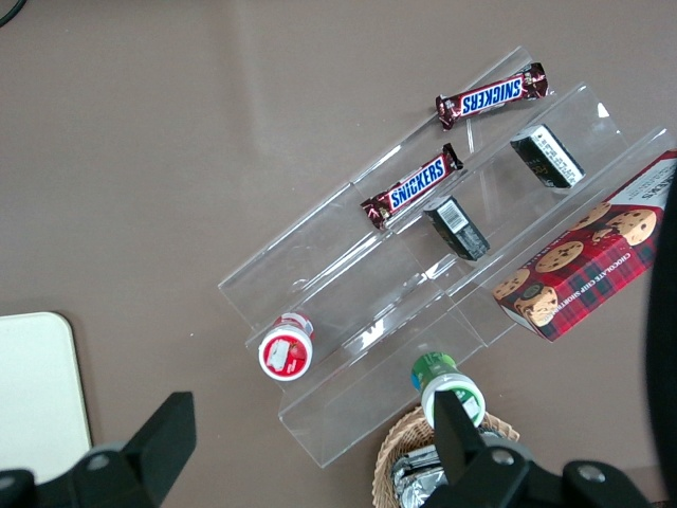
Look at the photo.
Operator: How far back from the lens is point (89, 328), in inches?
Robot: 23.1in
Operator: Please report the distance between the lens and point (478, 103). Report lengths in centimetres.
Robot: 52.7cm
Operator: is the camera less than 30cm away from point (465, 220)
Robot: no
